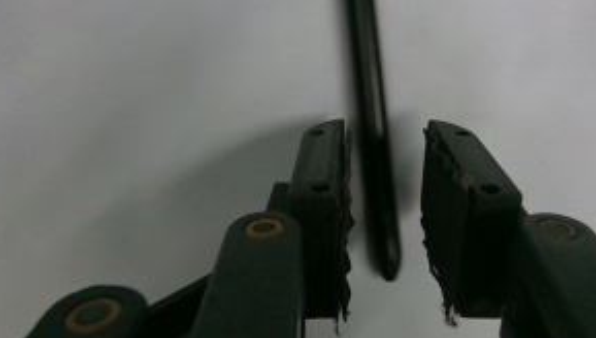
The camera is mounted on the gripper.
the spot at column 273, row 25 camera depth (millimeters): 105
the makeup brush near column 368, row 93 ↔ the spot at column 273, row 25 distance (millimeters): 28
the makeup brush near column 368, row 93 camera depth (millimeters): 107
